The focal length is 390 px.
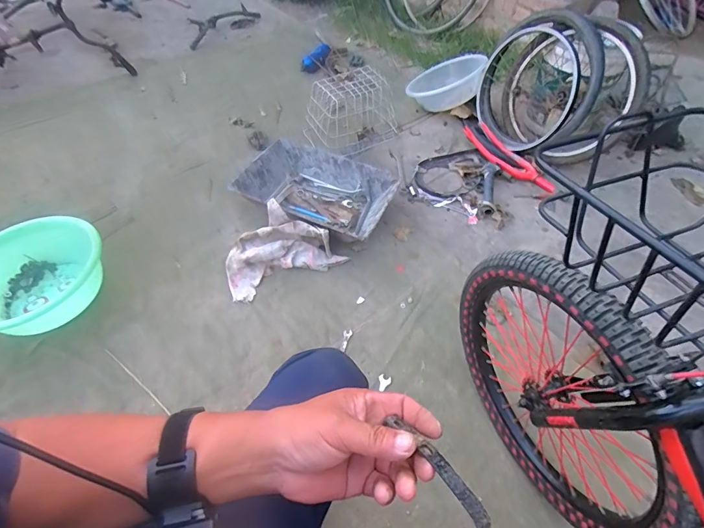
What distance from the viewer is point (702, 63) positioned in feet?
5.727

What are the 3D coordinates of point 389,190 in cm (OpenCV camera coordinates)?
(12.1, -23.4, 124.9)

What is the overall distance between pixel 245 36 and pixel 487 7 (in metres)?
1.208

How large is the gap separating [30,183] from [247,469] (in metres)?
1.544

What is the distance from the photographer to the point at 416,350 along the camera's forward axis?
3.297ft

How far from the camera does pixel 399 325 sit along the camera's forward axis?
105.3cm

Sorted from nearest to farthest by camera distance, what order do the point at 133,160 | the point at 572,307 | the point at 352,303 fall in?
the point at 572,307 → the point at 352,303 → the point at 133,160

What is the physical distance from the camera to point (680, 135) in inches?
54.27

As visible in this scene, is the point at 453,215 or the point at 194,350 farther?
the point at 453,215

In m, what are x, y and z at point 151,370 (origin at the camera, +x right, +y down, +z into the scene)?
(-0.498, 0.263, 0.970)

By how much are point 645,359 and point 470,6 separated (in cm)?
194.0

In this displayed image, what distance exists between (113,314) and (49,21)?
4.447 feet

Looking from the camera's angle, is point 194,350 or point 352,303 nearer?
point 194,350

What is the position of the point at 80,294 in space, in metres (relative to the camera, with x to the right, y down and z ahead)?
(-0.670, 0.076, 0.965)

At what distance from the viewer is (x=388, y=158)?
4.873ft

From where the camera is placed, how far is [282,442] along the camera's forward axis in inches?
11.88

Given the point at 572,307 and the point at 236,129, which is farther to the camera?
the point at 236,129

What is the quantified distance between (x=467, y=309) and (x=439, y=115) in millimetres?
1065

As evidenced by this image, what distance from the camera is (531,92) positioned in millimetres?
1397

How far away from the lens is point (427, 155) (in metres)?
1.486

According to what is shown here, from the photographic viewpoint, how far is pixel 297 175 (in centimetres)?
136.9

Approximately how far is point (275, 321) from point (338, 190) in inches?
20.39

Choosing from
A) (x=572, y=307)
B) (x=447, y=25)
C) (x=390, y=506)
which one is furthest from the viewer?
(x=447, y=25)
